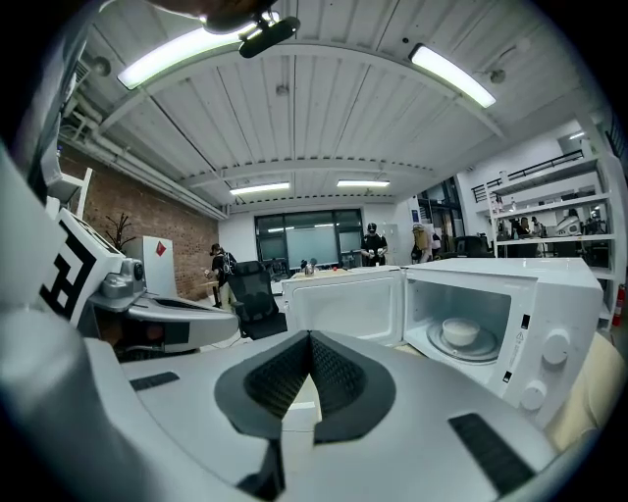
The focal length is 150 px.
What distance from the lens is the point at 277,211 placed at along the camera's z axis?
4.16m

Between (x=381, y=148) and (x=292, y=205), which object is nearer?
(x=381, y=148)

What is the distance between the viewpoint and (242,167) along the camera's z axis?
7.761 ft

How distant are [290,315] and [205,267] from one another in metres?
4.01

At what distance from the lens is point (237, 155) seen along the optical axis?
2.06 metres

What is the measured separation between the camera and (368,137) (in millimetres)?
1919

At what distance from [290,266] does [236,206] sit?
7.867 ft

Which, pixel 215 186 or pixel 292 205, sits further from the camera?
pixel 292 205

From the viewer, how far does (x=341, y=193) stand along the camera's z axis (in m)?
4.11

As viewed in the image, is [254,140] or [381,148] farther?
[381,148]

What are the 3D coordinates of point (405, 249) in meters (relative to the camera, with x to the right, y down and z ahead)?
(2.970, -0.258, 4.244)

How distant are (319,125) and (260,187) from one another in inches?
61.10

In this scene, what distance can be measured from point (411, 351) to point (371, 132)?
8.868 feet

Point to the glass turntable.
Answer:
(462, 344)

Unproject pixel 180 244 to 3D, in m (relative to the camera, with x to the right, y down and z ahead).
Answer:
(-2.708, -0.271, 2.469)

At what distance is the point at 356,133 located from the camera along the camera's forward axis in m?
1.84

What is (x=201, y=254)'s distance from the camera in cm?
323.2

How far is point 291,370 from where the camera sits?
0.09 m
